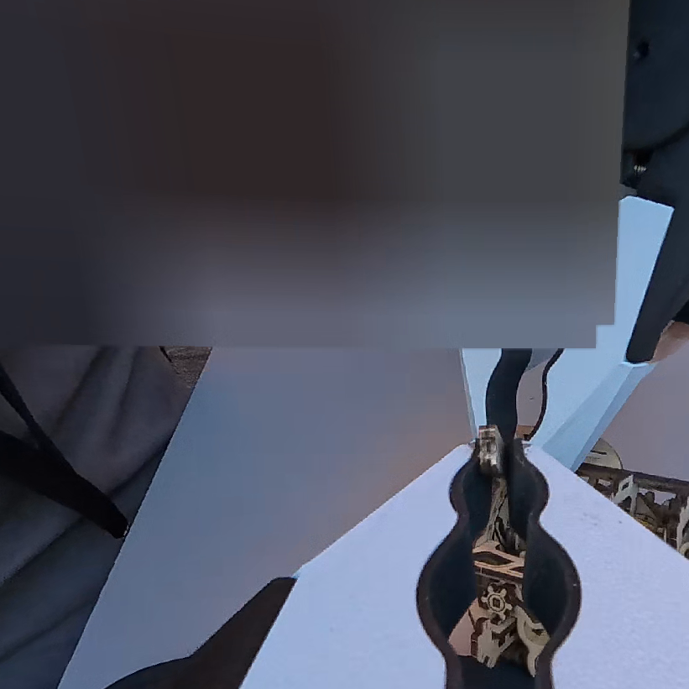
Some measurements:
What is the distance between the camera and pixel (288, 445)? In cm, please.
Approximately 34.7 cm.
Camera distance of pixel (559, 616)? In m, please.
Depth: 0.089 m.
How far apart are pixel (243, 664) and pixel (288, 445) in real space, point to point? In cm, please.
Around 26.8 cm.
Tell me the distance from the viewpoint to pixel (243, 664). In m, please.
Roughly 0.080 m from the viewpoint.
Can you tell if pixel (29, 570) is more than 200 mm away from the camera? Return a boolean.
true
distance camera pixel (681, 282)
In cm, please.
About 16.6 cm from the camera.
